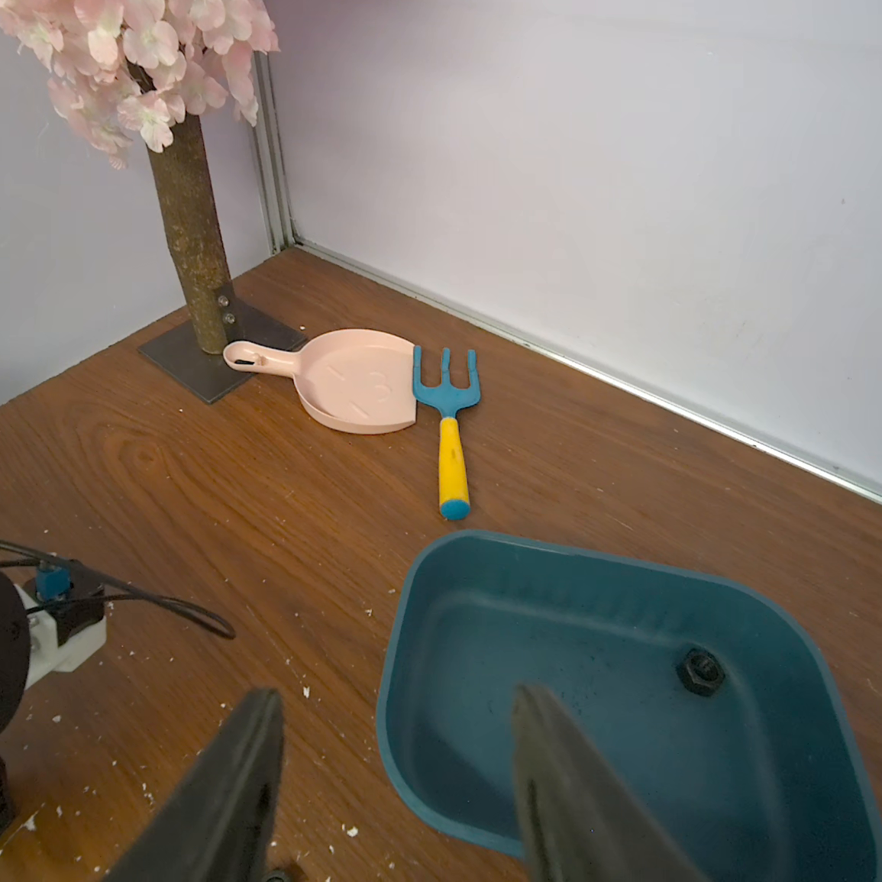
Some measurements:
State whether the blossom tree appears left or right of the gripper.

left

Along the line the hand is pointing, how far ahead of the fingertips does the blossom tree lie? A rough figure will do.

367 mm

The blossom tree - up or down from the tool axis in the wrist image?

up

